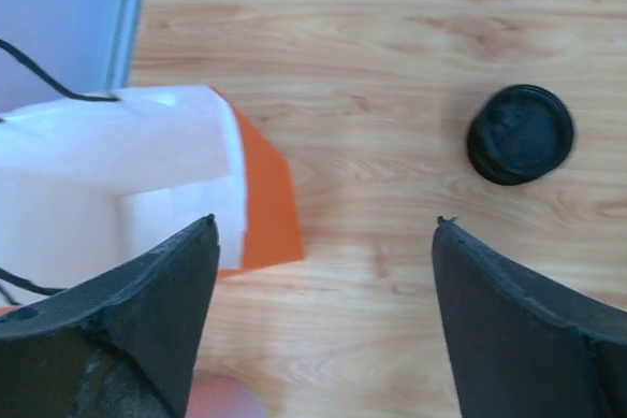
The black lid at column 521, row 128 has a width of 10.2 centimetres.
